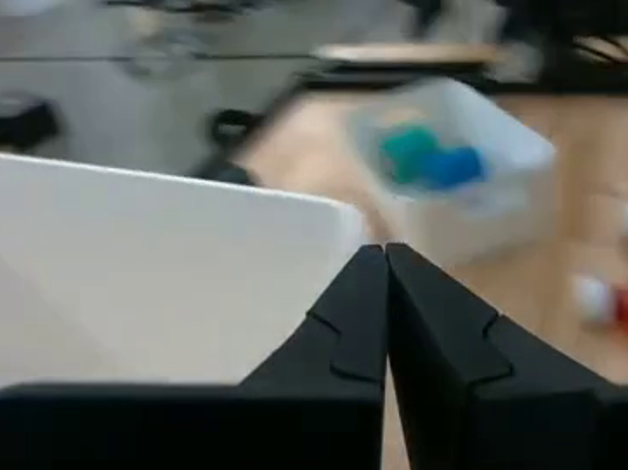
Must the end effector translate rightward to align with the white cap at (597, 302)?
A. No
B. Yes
B
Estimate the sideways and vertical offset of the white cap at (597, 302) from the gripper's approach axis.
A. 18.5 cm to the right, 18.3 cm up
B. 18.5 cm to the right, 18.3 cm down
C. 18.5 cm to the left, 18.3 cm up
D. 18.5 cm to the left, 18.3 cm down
B
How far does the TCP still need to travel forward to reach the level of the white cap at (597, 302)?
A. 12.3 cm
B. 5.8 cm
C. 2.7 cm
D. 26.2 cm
D
